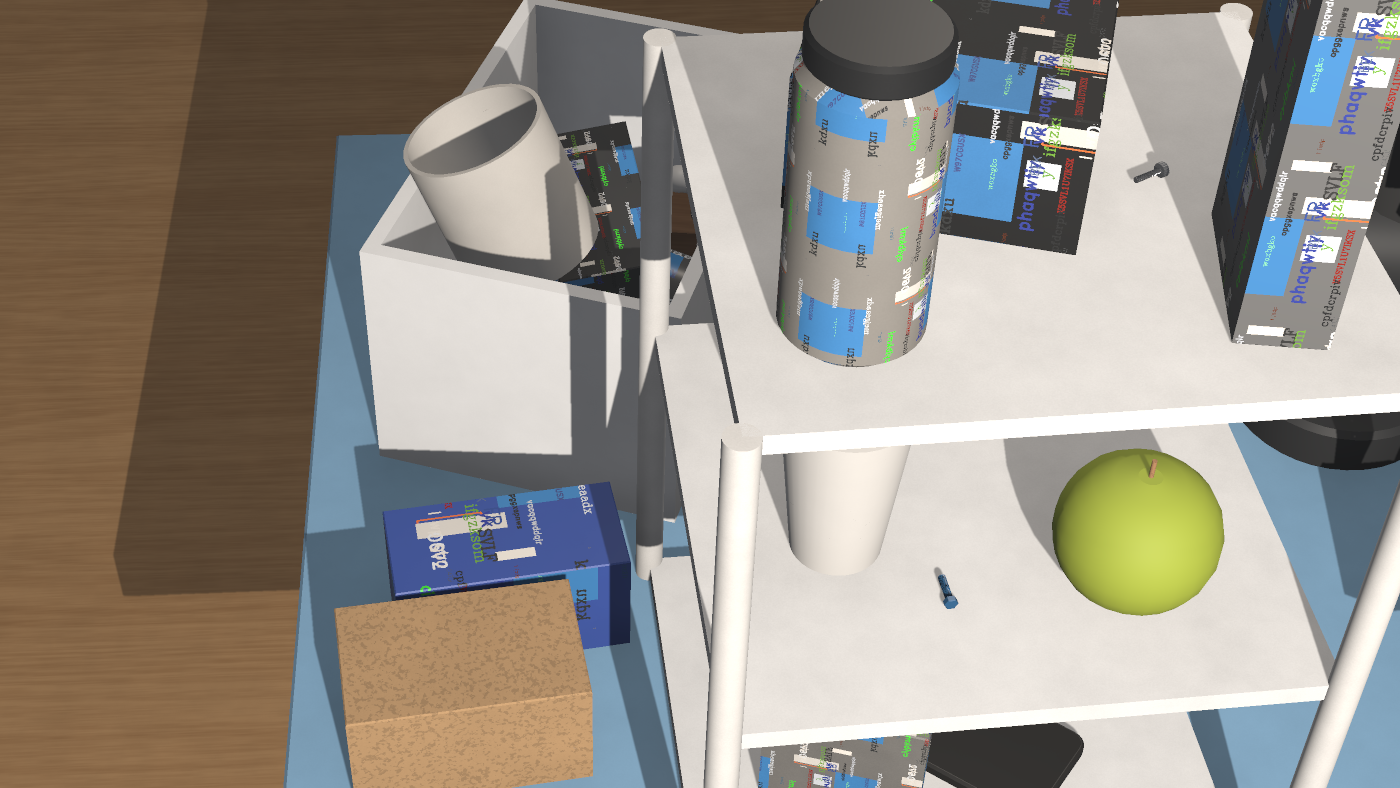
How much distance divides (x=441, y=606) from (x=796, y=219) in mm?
439

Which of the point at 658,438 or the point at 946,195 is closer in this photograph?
the point at 946,195

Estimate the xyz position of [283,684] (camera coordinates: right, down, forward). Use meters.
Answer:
(-0.445, 0.311, 2.263)

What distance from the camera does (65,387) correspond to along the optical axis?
8.515 ft

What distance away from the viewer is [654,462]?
1236mm

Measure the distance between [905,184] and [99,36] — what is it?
2593mm

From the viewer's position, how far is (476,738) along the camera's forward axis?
3.771 feet

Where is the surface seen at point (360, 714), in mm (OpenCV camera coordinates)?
(-181, 171, 1127)

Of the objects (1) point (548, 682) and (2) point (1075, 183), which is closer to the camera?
(2) point (1075, 183)

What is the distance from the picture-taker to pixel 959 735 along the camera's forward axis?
1.20 meters

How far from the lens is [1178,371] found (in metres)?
0.88

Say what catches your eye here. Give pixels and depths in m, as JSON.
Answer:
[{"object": "jar", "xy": [866, 177], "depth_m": 0.799}]

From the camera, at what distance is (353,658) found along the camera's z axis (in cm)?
115.5

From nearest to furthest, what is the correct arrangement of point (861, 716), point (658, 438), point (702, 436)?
1. point (861, 716)
2. point (702, 436)
3. point (658, 438)

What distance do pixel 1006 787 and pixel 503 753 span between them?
0.28m

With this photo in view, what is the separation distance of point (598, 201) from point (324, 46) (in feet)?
6.21

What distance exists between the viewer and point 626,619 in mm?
1251

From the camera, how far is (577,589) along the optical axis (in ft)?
4.01
